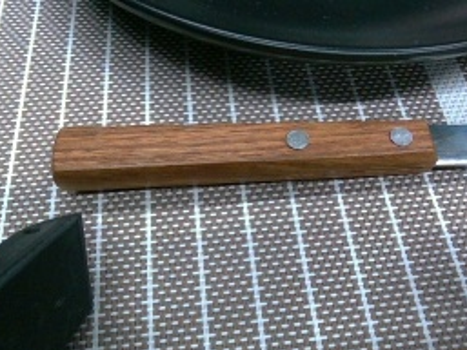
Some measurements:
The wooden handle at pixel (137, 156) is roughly 1.5 cm across.
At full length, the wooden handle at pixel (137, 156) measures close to 9.7 cm.
